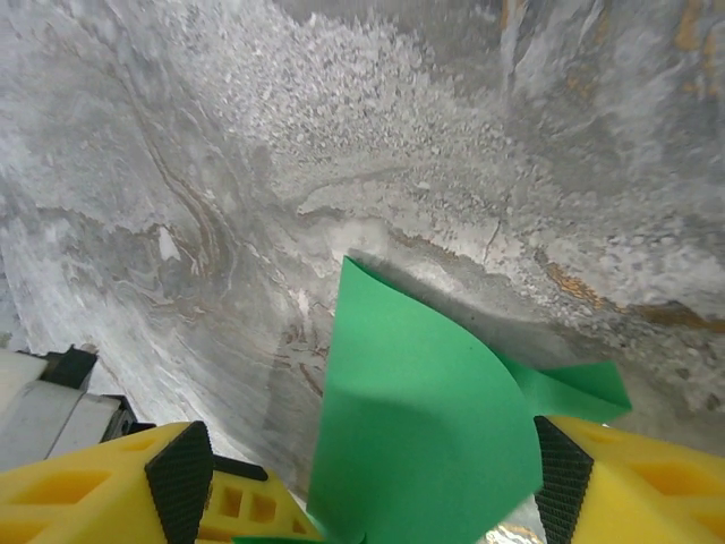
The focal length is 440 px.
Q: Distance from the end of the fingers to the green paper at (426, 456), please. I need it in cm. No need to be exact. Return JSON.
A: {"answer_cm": 5}
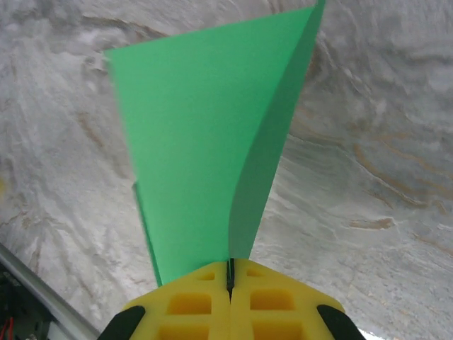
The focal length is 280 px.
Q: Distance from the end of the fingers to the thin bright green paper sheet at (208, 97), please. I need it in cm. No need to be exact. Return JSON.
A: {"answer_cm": 7}
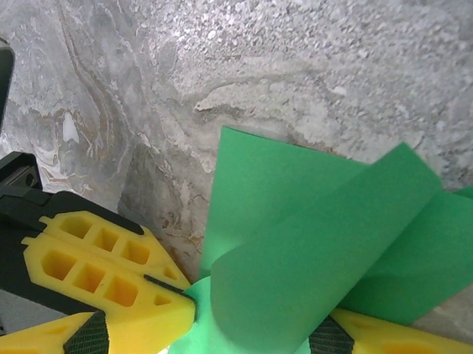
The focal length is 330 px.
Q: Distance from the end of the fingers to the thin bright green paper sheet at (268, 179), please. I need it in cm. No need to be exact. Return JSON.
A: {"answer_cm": 5}
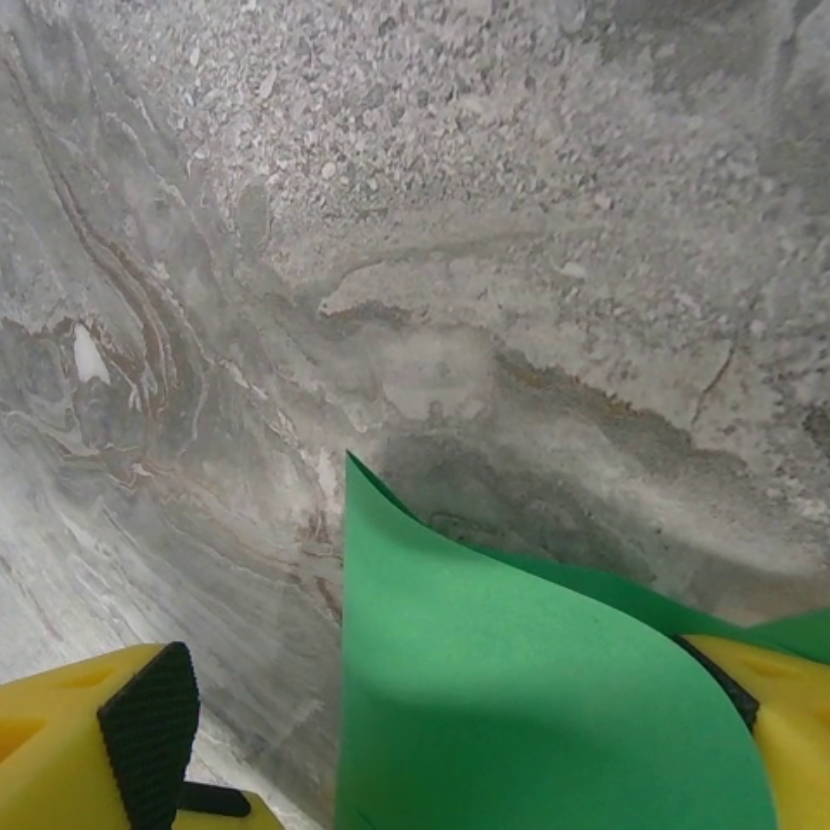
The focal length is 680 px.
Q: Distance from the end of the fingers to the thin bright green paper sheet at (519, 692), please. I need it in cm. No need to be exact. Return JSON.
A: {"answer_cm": 3}
